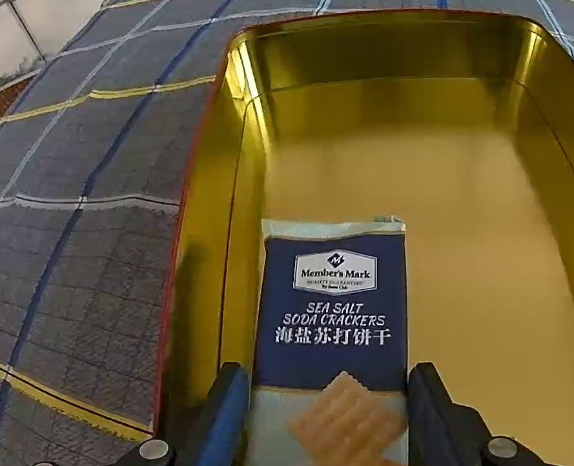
**The crackers — depth? Use a full sentence.**
Along the camera's viewing axis, the crackers is 12.0 cm out.

**Estimate depth: point (208, 334). Use a full sentence.**
The range from the camera to point (208, 334) is 13.9 cm.

